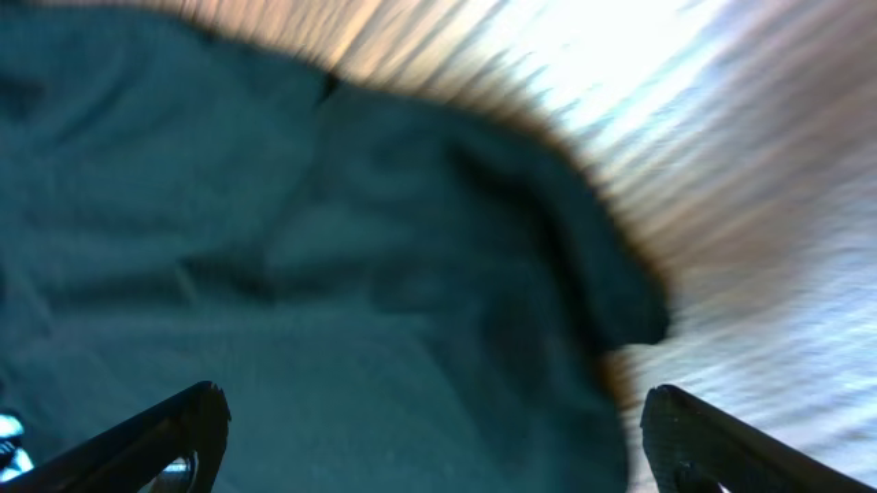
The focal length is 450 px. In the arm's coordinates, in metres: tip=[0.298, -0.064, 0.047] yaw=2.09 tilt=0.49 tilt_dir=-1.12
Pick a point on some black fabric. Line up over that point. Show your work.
Black fabric: pixel (291, 237)
Where the gripper would land: (516, 298)
Gap right in the picture ≈ -0.093 m
Gap up in the picture ≈ 0.002 m
Picture right, in the arm's axes = (cos(yaw), sin(yaw)) = (cos(2.09), sin(2.09)) = (-0.496, 0.868)
Picture up, in the arm's axes = (-sin(yaw), cos(yaw)) = (-0.868, -0.496)
Move = gap right · picture right + gap up · picture up = -0.093 · (-0.496, 0.868) + 0.002 · (-0.868, -0.496) = (0.044, -0.082) m
Target = tip + move = (0.298, -0.064) + (0.044, -0.082) = (0.342, -0.146) m
Length of the move = √(0.044² + (-0.082)²) = 0.093 m
Lined up to begin with (within 0.02 m)? 0.093 ≥ 0.02, so no
